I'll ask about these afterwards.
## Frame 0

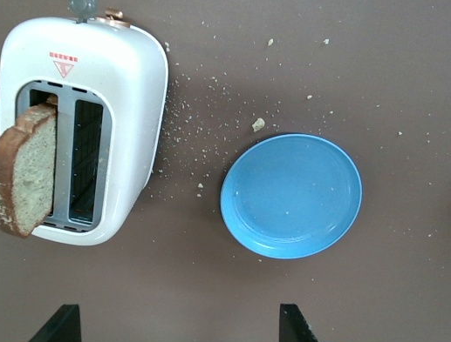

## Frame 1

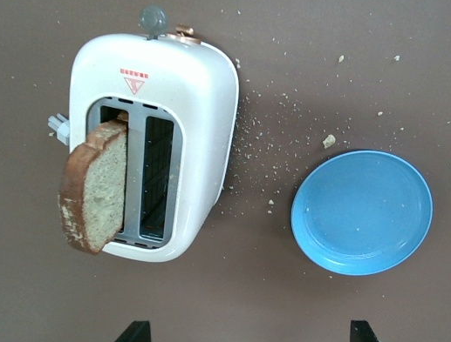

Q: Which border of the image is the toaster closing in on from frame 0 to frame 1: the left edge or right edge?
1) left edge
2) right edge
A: 2
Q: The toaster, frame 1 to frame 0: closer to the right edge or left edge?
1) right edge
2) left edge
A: 2
